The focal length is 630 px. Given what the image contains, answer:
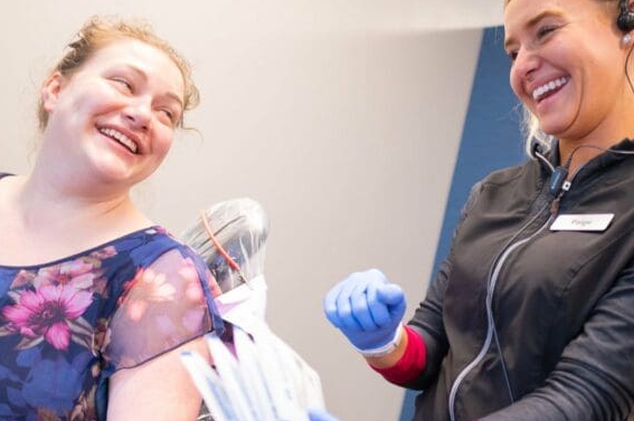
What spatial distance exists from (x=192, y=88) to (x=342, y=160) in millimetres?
1680

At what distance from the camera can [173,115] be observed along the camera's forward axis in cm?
123

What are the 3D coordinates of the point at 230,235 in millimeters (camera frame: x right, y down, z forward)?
(-175, 53, 1324)

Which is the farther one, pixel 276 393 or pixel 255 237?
pixel 255 237

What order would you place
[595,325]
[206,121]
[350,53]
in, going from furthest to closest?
1. [350,53]
2. [206,121]
3. [595,325]

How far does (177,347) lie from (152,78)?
1.67ft

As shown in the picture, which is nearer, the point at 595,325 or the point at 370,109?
the point at 595,325

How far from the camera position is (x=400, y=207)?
3284 millimetres

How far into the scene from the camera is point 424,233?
3447mm

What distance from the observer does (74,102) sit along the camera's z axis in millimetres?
1144

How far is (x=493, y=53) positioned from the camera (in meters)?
3.58

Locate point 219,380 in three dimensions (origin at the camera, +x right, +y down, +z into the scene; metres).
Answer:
(-0.08, 0.15, 0.55)

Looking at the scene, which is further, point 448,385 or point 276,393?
point 448,385

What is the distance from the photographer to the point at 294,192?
279cm

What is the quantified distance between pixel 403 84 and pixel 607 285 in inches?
100

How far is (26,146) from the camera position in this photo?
213 cm

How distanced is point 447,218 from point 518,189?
2515 millimetres

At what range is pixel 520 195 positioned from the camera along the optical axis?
1.02 metres

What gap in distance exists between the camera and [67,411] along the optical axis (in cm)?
89

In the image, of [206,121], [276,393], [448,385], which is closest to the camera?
[276,393]

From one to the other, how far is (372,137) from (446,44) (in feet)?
2.59

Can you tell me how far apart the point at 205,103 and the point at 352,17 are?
2.94 feet

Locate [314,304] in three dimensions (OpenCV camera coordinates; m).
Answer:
(-0.01, 0.44, 2.91)
